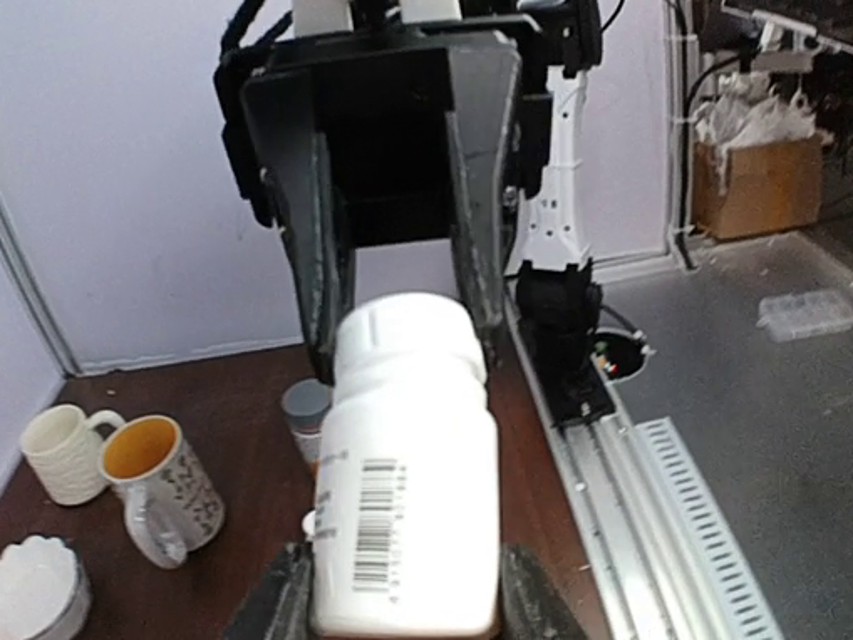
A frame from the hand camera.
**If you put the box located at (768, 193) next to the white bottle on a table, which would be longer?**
box

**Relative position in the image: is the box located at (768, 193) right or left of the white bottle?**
right

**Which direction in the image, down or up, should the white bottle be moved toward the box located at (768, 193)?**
up

